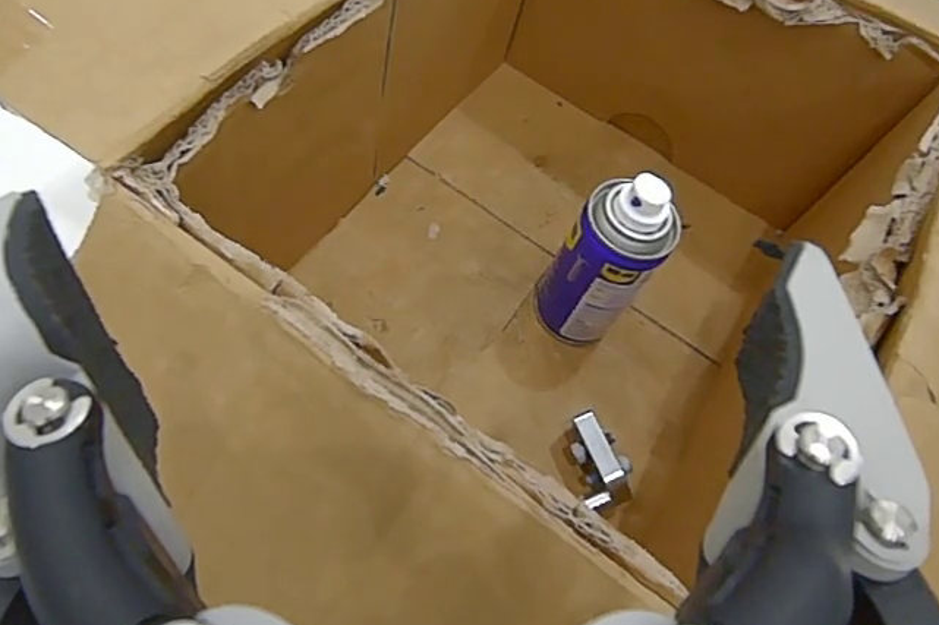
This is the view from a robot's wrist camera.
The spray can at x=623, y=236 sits 305 millimetres from the camera.
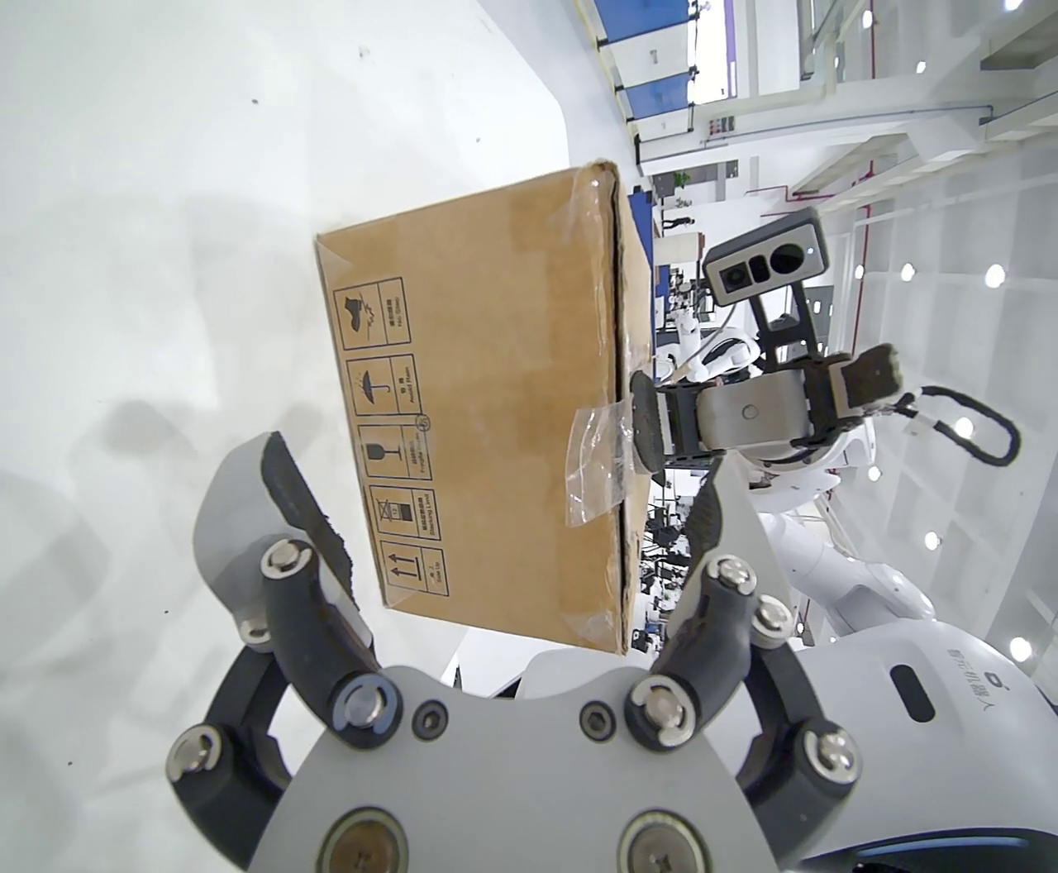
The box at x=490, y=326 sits 189 millimetres from the camera.
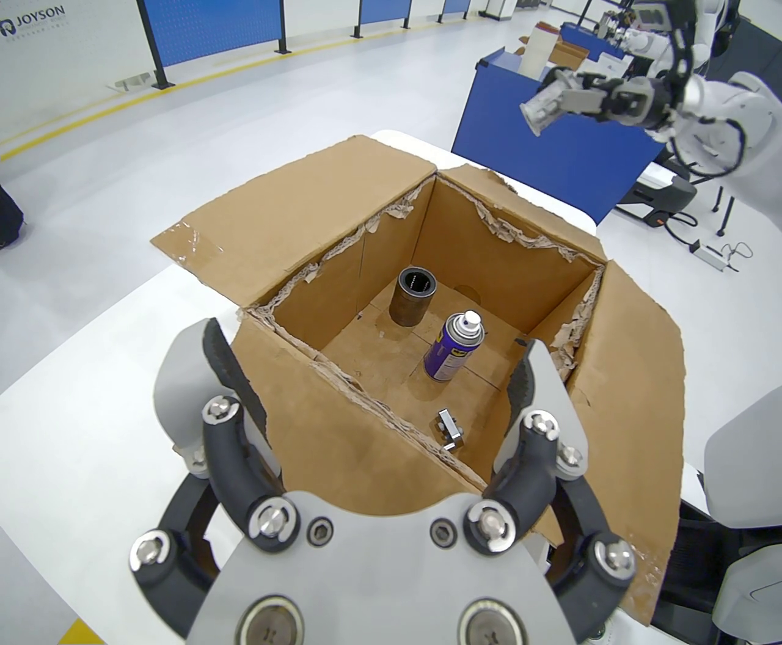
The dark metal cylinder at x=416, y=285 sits 399 millimetres from the camera.
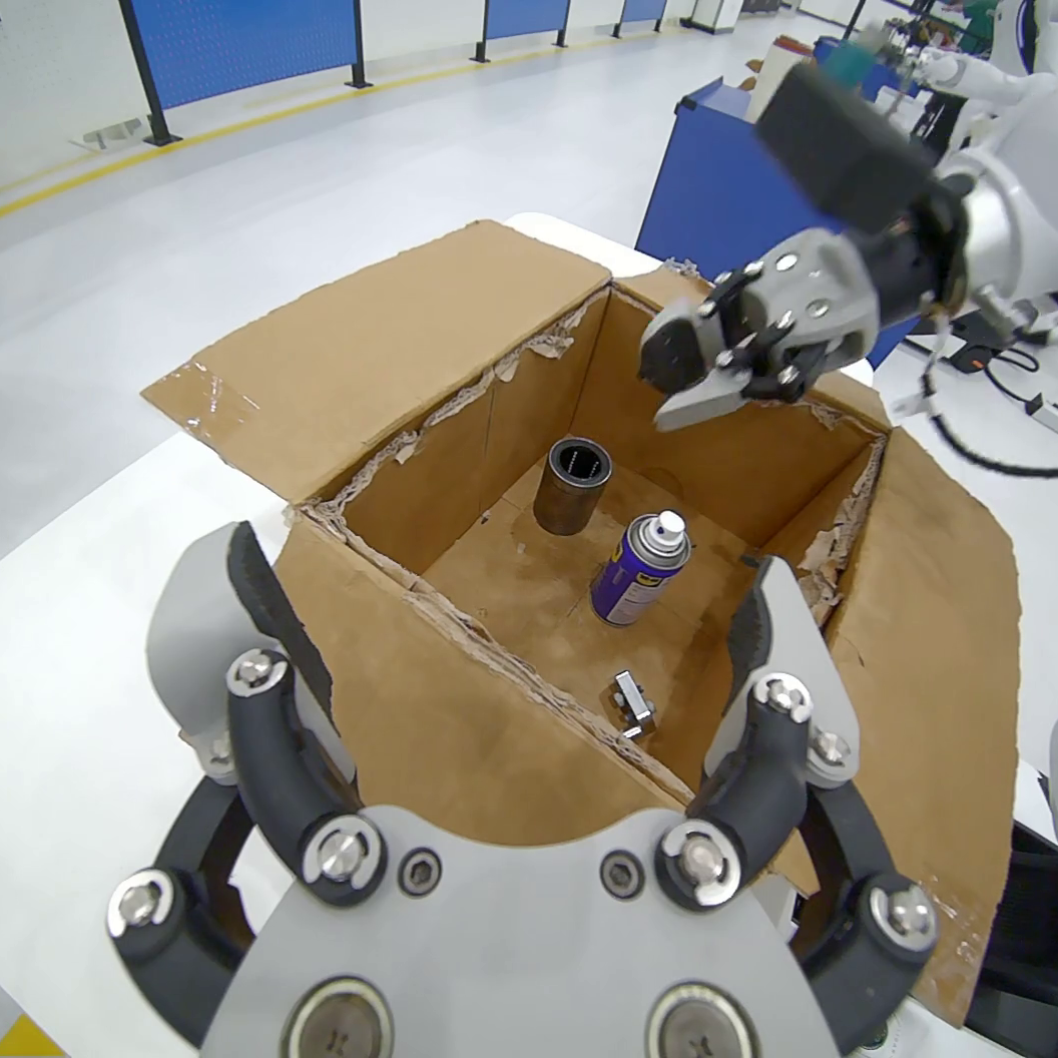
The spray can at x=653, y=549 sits 304 millimetres from the camera.
